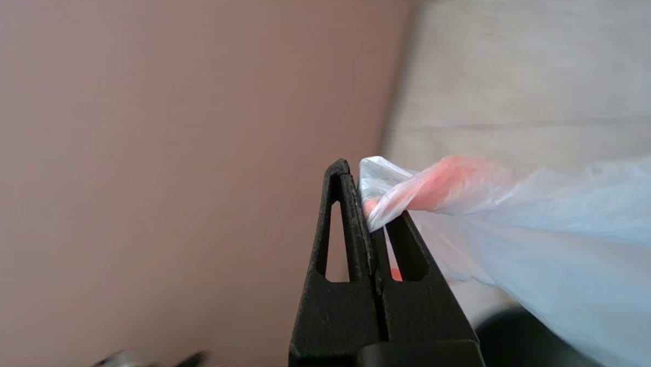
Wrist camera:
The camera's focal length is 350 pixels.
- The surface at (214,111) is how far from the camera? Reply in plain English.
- The surface at (214,111) is at a depth of 80.8 centimetres.
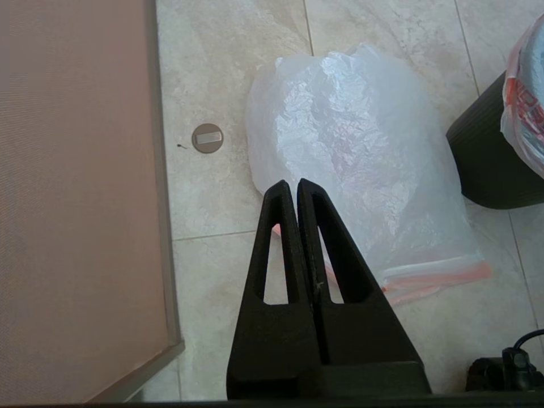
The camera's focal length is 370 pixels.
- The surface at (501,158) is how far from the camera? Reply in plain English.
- The surface at (501,158) is at a depth of 53.5 centimetres.
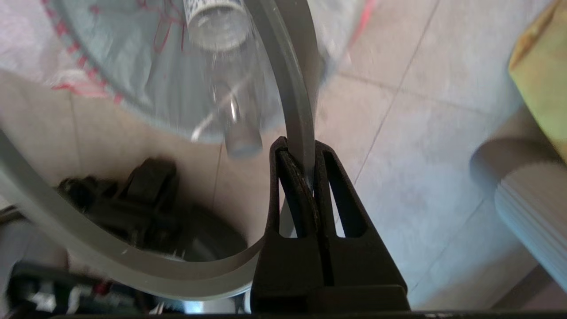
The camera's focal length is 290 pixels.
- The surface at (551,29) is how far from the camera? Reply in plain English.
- The surface at (551,29) is at a depth of 41.4 centimetres.
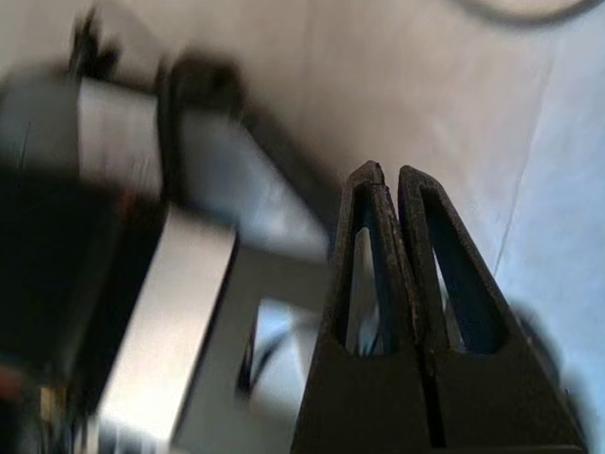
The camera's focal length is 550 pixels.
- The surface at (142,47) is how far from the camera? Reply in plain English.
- The surface at (142,47) is at a depth of 78.8 centimetres.
